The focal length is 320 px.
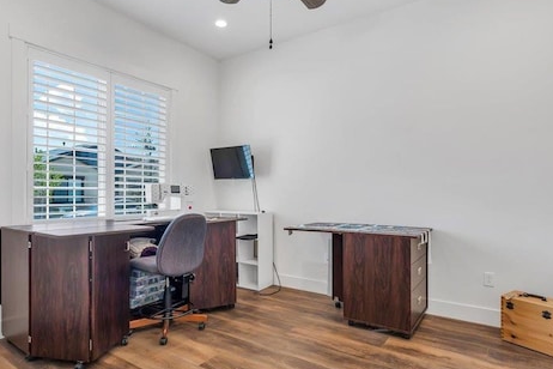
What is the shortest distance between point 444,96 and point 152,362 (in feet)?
10.8

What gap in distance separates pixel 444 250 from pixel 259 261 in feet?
6.76

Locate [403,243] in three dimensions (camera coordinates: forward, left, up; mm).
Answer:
(2547, -1042, -483)

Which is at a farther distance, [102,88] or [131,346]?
[102,88]

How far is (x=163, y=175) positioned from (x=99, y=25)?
1.67 m

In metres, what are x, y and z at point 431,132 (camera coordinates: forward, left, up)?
(3.03, -1.50, 0.50)

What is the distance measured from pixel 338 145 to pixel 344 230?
116 centimetres

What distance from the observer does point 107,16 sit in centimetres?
350

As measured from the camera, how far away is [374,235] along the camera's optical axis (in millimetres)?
2688

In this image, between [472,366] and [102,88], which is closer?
[472,366]

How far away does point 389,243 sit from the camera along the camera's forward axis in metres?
2.61

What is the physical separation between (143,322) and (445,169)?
3.04 meters

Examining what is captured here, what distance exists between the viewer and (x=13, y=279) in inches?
101

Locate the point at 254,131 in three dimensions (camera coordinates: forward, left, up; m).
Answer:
(4.38, 0.28, 0.71)

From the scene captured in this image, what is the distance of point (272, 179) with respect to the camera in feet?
13.8

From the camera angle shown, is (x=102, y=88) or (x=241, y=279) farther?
(x=241, y=279)

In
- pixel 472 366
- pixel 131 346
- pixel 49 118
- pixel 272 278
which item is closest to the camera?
pixel 472 366

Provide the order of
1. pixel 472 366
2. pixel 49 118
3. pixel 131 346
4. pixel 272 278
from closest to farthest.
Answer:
pixel 472 366 → pixel 131 346 → pixel 49 118 → pixel 272 278

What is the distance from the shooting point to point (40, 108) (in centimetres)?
300

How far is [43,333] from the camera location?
233 centimetres

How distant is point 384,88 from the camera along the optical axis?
333 cm

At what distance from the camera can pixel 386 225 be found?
127 inches

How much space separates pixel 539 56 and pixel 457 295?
2152 millimetres
